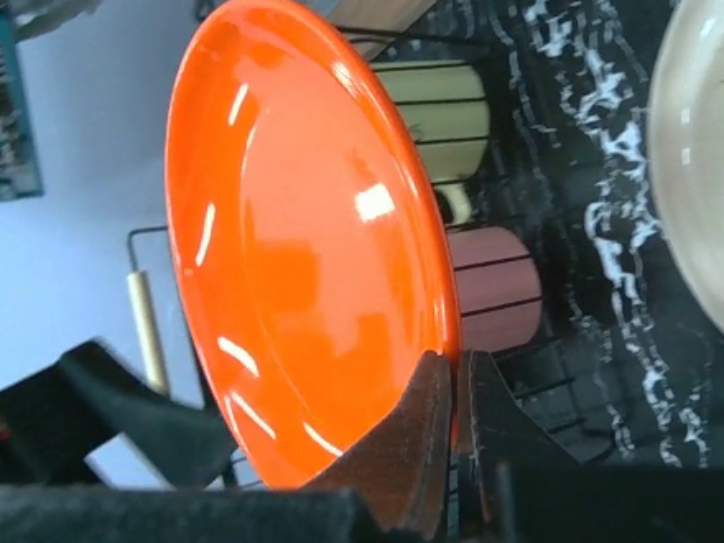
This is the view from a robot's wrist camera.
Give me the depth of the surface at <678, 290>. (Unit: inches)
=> It's about 14.3 inches away.
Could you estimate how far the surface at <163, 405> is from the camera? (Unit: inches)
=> About 14.3 inches.
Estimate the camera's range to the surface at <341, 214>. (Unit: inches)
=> About 7.9 inches.
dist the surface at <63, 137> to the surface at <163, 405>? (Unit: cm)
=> Roughly 66.4 centimeters.
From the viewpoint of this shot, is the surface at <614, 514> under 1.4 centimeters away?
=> No
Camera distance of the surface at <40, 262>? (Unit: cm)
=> I'd estimate 90.0 centimeters.
